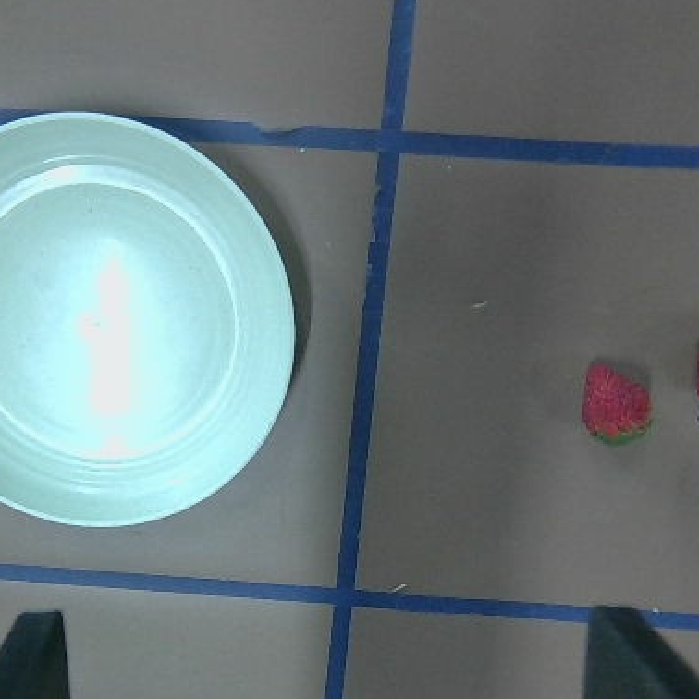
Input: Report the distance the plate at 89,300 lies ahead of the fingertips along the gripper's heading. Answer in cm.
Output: approximately 27.5 centimeters
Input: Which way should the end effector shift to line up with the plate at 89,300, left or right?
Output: left
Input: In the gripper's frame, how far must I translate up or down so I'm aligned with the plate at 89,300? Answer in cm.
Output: 4.0 centimeters up
